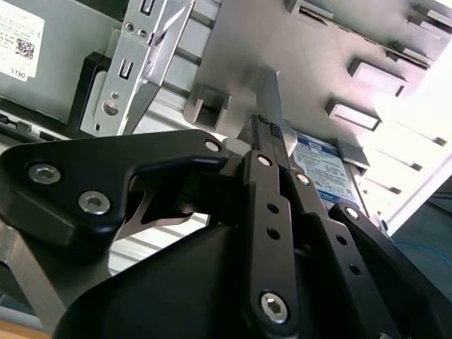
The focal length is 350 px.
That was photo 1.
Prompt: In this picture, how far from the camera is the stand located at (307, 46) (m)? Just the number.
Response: 0.339

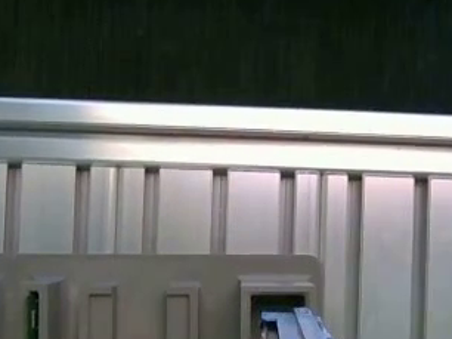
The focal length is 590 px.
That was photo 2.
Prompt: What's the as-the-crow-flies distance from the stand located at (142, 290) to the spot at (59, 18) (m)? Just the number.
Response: 0.989

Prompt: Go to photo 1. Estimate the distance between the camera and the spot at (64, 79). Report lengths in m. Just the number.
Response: 0.212

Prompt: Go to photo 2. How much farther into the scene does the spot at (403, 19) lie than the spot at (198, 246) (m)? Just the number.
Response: 0.849

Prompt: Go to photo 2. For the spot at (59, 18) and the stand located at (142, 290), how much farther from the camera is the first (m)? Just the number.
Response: 0.878

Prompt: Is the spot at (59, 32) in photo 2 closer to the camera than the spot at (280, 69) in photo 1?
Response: no

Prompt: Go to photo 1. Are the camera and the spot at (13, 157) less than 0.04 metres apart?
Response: no

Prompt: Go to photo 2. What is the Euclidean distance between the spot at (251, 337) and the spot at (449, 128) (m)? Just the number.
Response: 0.170

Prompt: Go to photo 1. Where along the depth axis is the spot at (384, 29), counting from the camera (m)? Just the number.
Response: 0.325

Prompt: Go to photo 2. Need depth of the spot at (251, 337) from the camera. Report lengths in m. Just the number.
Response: 0.322

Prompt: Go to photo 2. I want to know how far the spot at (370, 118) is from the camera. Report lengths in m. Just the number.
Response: 0.344

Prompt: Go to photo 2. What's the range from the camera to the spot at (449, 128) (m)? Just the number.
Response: 0.342

